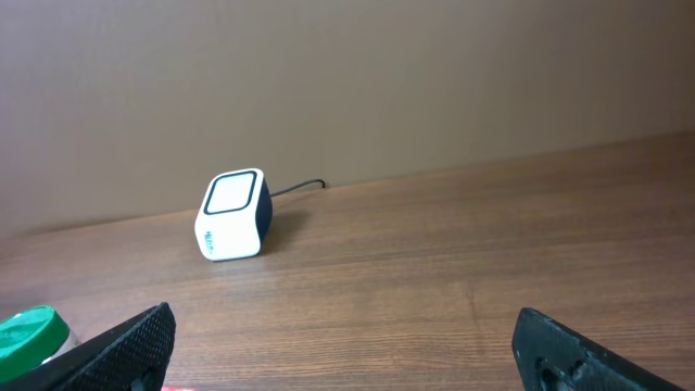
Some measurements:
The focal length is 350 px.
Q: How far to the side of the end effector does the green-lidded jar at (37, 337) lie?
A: 0.255 m to the left
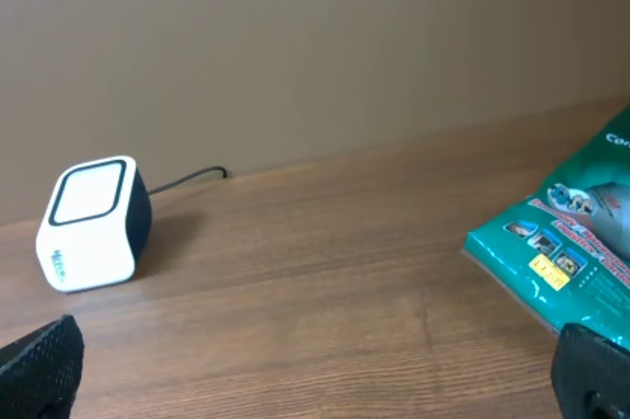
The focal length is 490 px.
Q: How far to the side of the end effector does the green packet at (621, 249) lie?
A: 0.196 m to the right
